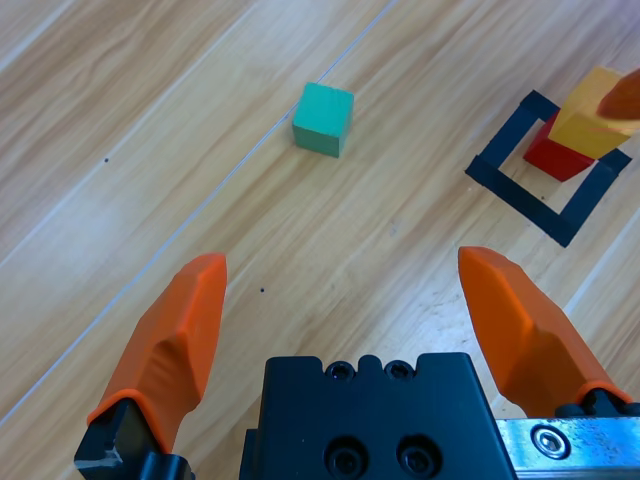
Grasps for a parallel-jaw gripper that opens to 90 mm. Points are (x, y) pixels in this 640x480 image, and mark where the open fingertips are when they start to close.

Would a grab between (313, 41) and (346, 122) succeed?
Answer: No

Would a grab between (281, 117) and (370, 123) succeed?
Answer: Yes

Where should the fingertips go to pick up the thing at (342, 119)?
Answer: [[290, 117], [359, 136]]

